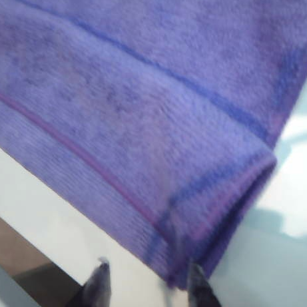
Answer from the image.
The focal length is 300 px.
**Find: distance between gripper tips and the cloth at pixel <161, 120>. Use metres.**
0.063

